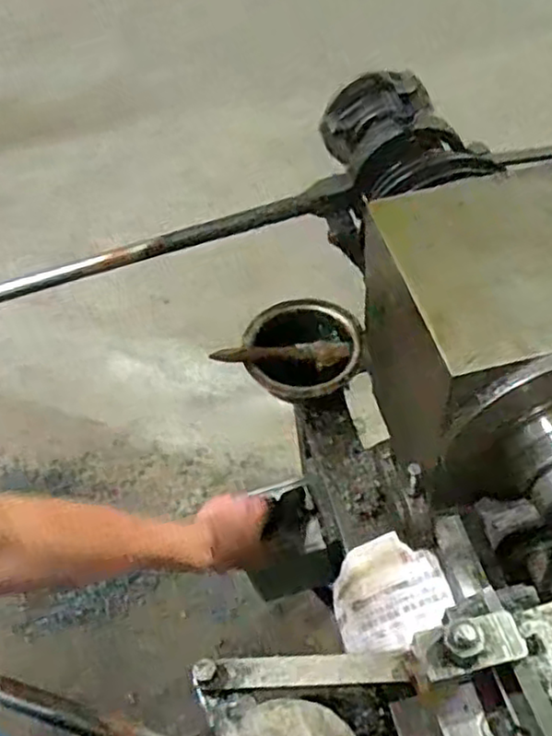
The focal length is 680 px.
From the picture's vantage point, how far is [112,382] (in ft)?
6.125

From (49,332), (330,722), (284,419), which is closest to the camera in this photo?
(330,722)

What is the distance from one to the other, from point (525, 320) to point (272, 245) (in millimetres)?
1620

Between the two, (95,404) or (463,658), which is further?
(95,404)

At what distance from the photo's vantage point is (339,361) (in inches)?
30.26

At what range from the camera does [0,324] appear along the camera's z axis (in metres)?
2.050

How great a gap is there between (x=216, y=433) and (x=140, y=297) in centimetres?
64.4

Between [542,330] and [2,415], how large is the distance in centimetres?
177.3

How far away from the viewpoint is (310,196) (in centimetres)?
63.7

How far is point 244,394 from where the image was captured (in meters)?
1.746

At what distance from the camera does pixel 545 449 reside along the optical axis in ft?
1.385

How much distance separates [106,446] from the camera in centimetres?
162.2

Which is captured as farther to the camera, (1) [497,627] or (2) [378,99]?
(2) [378,99]

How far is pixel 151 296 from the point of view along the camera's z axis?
212.2 cm

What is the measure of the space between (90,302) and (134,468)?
0.758m

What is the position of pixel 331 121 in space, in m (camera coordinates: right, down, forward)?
(0.056, -0.250, 0.689)

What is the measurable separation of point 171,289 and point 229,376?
0.487 metres

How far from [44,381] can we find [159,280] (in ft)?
1.502

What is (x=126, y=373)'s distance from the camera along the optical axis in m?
1.861

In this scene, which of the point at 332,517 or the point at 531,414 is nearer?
the point at 531,414

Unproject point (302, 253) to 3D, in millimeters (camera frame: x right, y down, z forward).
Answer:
(78, -333, 1980)

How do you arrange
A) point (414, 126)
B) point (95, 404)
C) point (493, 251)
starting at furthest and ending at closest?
point (95, 404) → point (414, 126) → point (493, 251)

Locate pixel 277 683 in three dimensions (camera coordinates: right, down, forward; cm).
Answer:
(0.1, 19.5, 41.7)
